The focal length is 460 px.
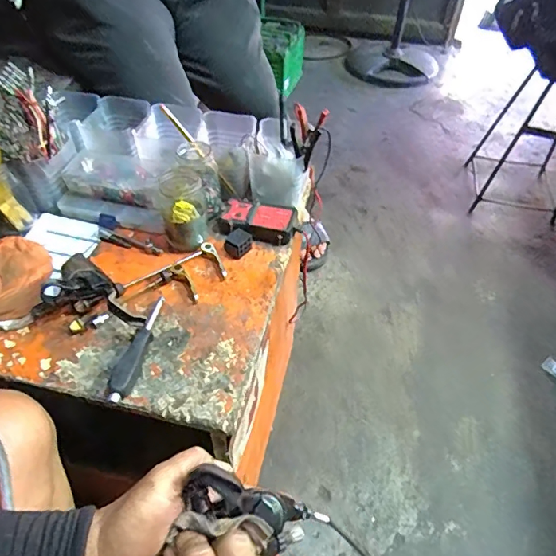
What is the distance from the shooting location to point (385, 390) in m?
1.048

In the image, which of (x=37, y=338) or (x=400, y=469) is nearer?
(x=37, y=338)

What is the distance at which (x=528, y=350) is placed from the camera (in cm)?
113.0

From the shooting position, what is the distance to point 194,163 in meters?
0.641

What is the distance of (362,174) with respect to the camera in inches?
63.88

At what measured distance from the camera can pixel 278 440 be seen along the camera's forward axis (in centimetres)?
96.6

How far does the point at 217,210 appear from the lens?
700 millimetres

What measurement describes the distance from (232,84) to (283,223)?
0.492 meters

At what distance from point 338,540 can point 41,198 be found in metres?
0.775

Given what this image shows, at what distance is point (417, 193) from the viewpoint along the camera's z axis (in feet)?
4.999

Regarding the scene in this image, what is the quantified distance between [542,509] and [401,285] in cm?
58.1

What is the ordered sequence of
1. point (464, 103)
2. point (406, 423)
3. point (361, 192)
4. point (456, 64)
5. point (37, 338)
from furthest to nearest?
point (456, 64) > point (464, 103) > point (361, 192) > point (406, 423) > point (37, 338)

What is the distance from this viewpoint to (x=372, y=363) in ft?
3.582

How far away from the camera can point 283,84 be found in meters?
1.828

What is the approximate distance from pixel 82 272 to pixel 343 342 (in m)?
0.704

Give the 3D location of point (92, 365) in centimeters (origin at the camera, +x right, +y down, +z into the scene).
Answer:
(-21.4, 10.1, 53.5)

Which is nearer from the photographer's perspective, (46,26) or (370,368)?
(46,26)

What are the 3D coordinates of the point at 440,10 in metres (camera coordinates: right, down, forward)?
(0.769, -1.262, 2.184)

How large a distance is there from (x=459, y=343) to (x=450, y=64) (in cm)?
165.3

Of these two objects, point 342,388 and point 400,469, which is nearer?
point 400,469

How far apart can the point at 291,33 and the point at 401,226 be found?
39.79 inches

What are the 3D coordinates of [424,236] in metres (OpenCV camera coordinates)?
(0.437, -0.124, 1.374)

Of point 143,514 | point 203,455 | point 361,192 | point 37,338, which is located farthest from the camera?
point 361,192
